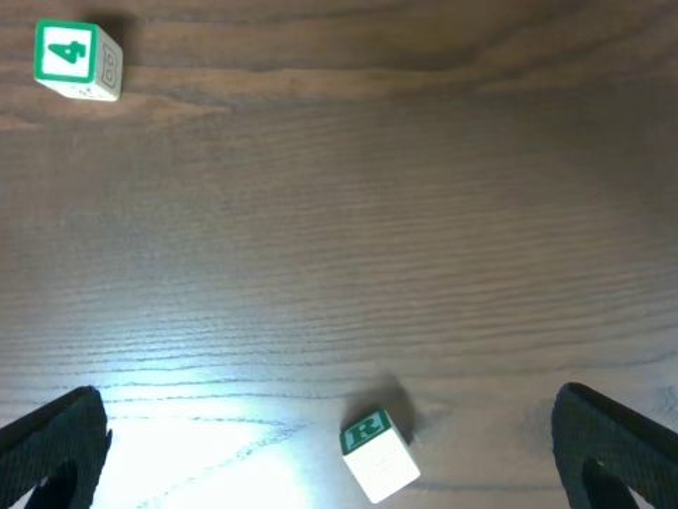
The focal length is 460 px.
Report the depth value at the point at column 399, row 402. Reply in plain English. 26.6 cm.
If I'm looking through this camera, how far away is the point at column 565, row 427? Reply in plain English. The camera is 9.0 cm from the point at column 565, row 427.
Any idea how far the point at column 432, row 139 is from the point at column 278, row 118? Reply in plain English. ~8.7 cm
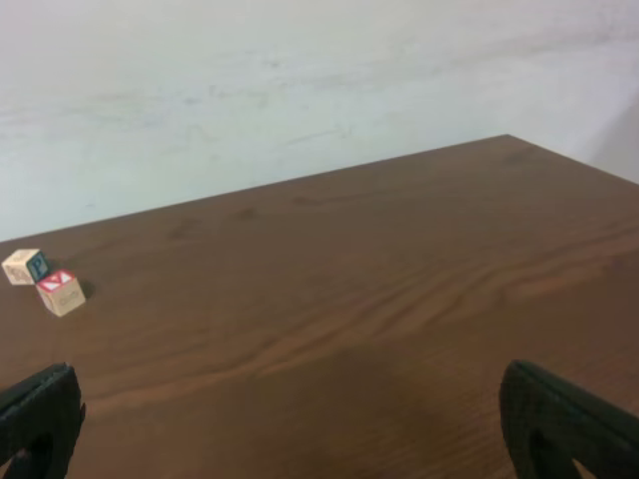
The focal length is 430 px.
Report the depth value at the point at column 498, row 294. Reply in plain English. 39.3 cm.
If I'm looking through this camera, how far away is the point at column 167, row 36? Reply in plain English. The camera is 51.8 cm from the point at column 167, row 36.
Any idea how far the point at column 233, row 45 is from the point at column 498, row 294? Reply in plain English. ~42.8 cm
